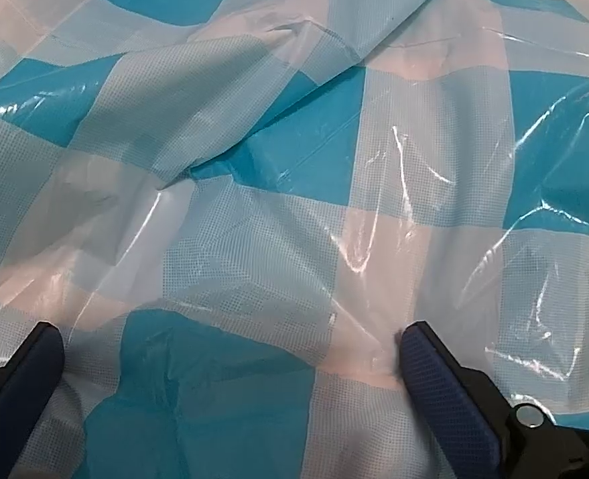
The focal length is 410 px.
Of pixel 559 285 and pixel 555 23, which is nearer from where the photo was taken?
pixel 559 285

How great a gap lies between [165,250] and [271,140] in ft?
0.157

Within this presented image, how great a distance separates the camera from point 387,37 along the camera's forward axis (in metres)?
0.138

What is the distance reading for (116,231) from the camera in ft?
0.368

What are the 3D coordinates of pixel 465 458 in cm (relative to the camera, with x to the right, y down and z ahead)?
(3.7, 4.6, 7.3)

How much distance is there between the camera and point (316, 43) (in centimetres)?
12.0

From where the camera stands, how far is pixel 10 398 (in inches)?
2.68

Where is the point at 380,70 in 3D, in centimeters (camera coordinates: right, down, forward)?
(3.2, -5.8, 13.4)

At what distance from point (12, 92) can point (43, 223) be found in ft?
0.121

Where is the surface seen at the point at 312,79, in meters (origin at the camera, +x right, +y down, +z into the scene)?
(0.007, -0.050, 0.124)

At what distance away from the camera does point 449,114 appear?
123mm

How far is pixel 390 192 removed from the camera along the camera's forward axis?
118 mm

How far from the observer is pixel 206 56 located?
0.107 metres

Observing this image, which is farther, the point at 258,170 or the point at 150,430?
the point at 258,170

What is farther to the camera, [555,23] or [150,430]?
[555,23]

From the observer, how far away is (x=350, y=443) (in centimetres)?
8.7

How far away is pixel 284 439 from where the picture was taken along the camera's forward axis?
0.287ft

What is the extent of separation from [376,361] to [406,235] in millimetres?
36

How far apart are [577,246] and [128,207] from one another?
137 mm

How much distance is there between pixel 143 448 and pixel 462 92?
0.140 metres

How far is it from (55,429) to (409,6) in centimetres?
17.7
